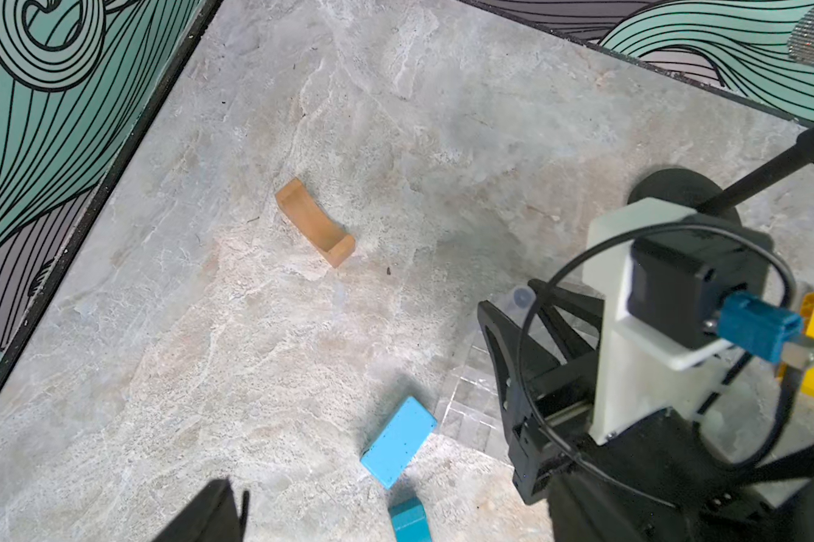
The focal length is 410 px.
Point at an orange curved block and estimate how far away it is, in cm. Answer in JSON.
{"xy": [323, 233], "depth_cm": 35.4}
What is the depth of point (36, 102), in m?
0.315
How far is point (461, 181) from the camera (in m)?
0.398
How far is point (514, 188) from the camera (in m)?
0.403
